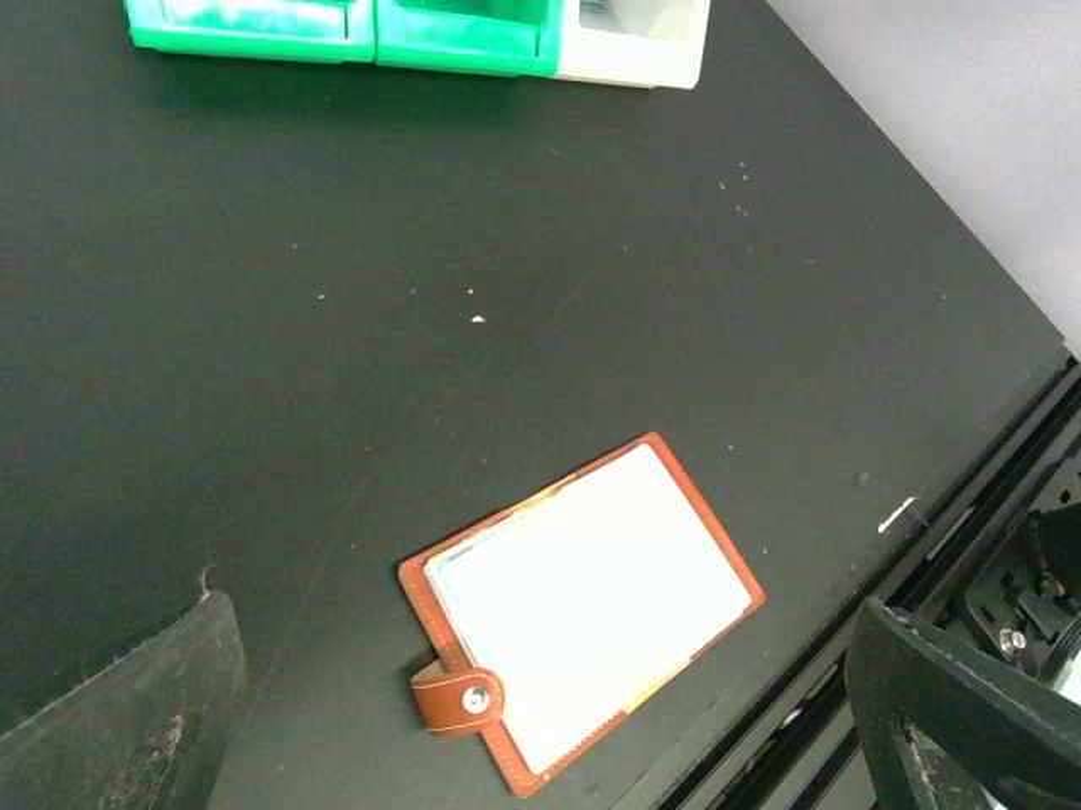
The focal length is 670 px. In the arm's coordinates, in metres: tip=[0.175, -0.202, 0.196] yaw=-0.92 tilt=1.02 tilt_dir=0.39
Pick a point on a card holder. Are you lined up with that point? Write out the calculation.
Card holder: pixel (460, 696)
Spot straight below the gripper: (357, 729)
Offset right in the image ≈ 0.031 m
Offset up in the image ≈ 0.011 m
Image right, in the arm's axes = (cos(yaw), sin(yaw)) = (cos(-0.92), sin(-0.92)) = (0.606, -0.796)
Image up, in the arm's axes = (-sin(yaw), cos(yaw)) = (0.796, 0.606)
Move = offset right × image right + offset up × image up = 0.031 × (0.606, -0.796) + 0.011 × (0.796, 0.606) = (0.028, -0.018) m
Goal = tip + move = (0.175, -0.202) + (0.028, -0.018) = (0.203, -0.220) m
Length of the move = √(0.028² + (-0.018)²) = 0.033 m
Lined up (within 0.02 m)? 0.033 ≥ 0.02, so no
